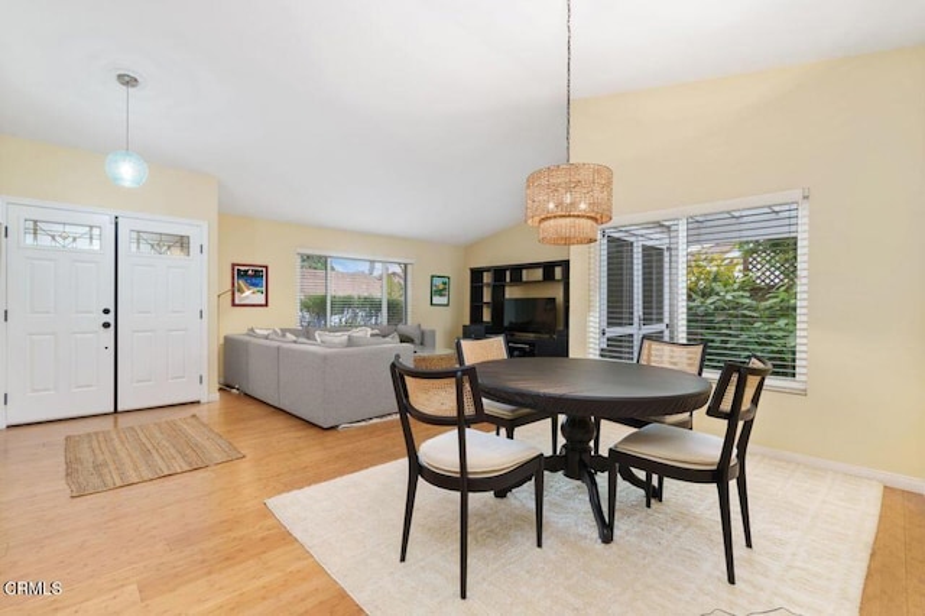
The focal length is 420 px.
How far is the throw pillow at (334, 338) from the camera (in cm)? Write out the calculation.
Edge pixels: (315, 338), (348, 339)
True span ≈ 32.3 cm
Span in the image = √((348 - 315)² + (339 - 338)²) = 33 px
Depth = focal length × true span / span in the image = 420 × 32.3 / 33 = 411.1 cm
